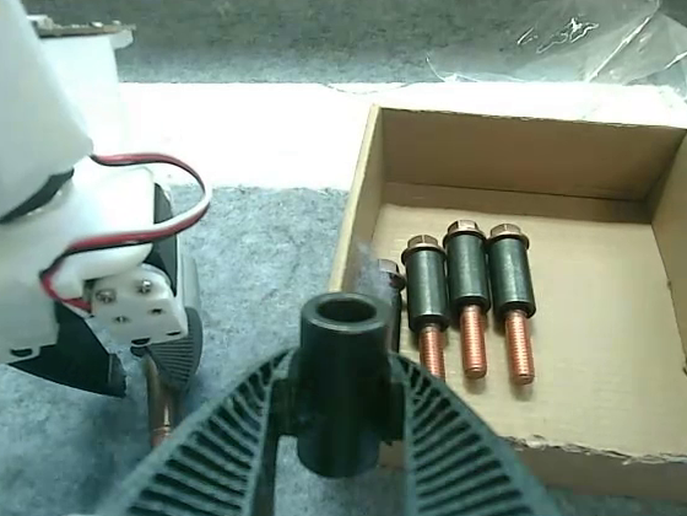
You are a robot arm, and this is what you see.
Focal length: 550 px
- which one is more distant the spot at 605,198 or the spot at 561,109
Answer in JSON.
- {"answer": "spot at 561,109"}
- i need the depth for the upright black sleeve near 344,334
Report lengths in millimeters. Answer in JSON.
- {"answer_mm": 117}
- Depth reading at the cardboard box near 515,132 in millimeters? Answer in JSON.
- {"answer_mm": 261}
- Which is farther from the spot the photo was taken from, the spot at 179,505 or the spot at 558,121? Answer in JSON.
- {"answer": "spot at 558,121"}
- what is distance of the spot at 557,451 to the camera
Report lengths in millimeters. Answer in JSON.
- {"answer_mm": 166}
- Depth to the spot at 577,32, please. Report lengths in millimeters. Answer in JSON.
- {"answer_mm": 356}
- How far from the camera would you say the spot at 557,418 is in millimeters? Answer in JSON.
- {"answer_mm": 217}
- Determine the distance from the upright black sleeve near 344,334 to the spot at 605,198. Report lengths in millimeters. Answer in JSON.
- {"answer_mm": 222}
